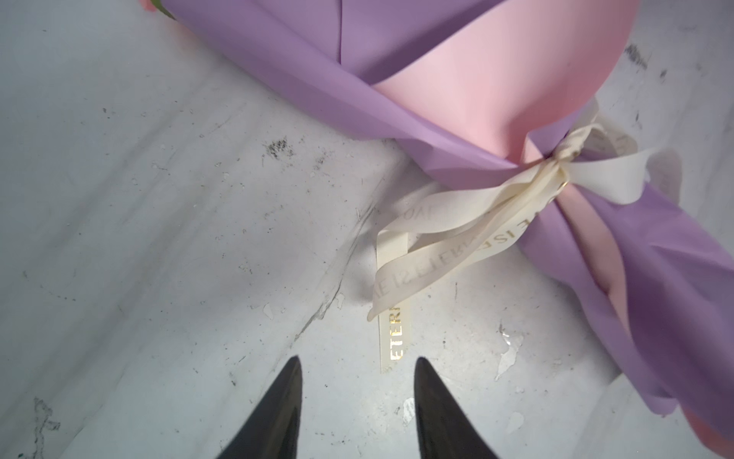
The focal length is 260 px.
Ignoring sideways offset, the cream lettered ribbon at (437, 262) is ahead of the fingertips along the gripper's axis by 76 millimeters.
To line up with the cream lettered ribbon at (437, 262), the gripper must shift right.
